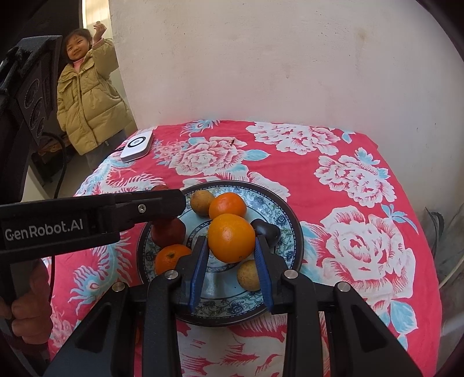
> Does the orange at (231, 236) measure wider than 1 centimetre across?
yep
> What distance is there between the blue-patterned plate at (226, 304) and the orange at (231, 236), in cm? Leave out the unit.
5.5
> From this vantage point, how far off is the blue-patterned plate, in cm? Leave out the unit.
11.3
